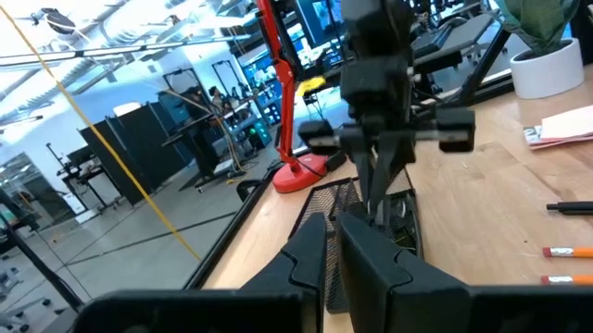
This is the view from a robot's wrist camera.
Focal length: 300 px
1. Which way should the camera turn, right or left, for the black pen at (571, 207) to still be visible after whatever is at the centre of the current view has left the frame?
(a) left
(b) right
b
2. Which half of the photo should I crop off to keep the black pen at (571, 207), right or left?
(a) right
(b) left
b
